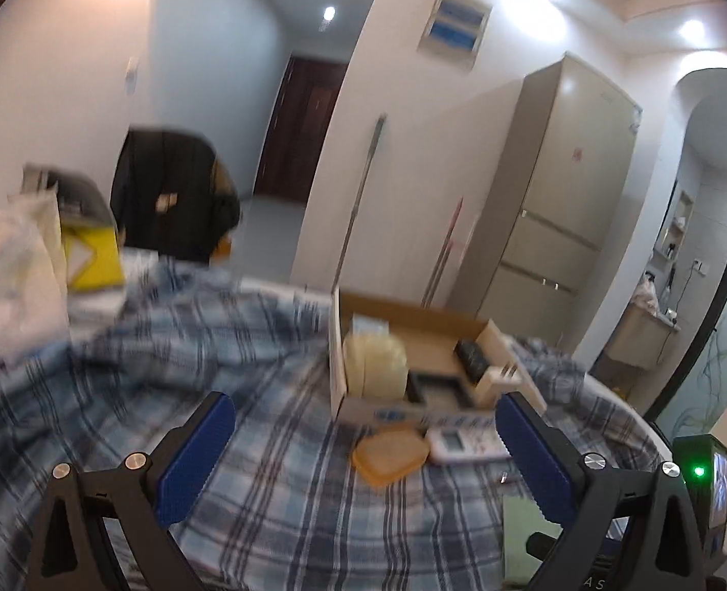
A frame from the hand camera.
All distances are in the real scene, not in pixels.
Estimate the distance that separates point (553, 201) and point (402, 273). 0.938 meters
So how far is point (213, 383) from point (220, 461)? 0.077 meters
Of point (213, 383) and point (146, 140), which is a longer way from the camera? point (146, 140)
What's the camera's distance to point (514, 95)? 1.353 meters
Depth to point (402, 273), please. 1.803 meters
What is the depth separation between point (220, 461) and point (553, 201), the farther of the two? 0.946 meters
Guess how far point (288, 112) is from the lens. 3.658 meters
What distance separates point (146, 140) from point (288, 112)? 3.216 meters
